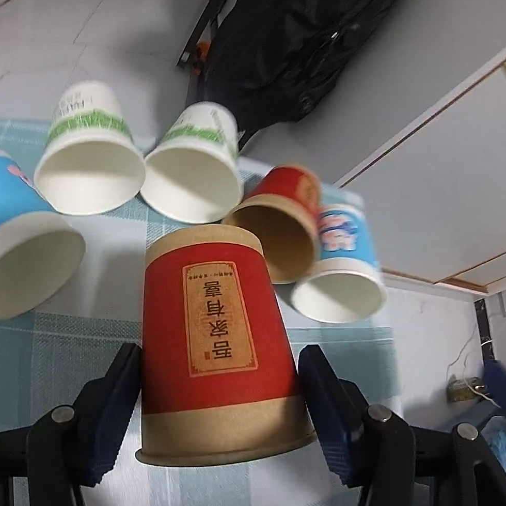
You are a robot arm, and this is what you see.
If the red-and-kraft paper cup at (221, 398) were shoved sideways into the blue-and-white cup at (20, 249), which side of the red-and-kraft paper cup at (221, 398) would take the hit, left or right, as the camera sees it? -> left
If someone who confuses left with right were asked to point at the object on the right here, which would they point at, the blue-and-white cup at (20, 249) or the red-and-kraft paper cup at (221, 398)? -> the blue-and-white cup
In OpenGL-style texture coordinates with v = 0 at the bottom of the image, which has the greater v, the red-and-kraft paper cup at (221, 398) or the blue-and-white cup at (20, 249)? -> the blue-and-white cup
